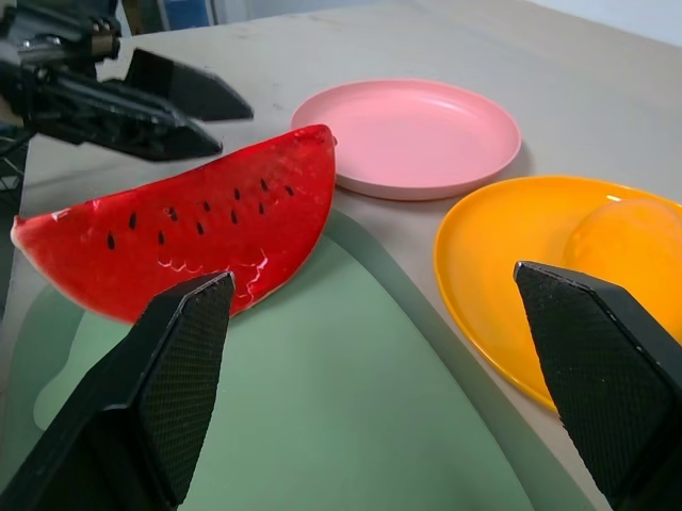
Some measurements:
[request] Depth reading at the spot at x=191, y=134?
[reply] 194 millimetres
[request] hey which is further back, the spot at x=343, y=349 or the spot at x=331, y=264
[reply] the spot at x=331, y=264
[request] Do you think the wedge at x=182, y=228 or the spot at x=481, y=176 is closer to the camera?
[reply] the wedge at x=182, y=228
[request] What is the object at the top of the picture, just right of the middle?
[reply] It is an empty pink plate.
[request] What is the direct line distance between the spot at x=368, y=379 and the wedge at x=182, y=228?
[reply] 115 millimetres
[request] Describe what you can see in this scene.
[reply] A toy-like watermelon slice rests on a green mat on a pale table, with a pink plate and an orange-yellow plate beyond it. A rounded orange object sits on the orange-yellow plate. Black gripper fingers come in at the bottom, and another black gripper reaches in from the upper left.
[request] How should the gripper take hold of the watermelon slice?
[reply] Gently, across its flat sides.
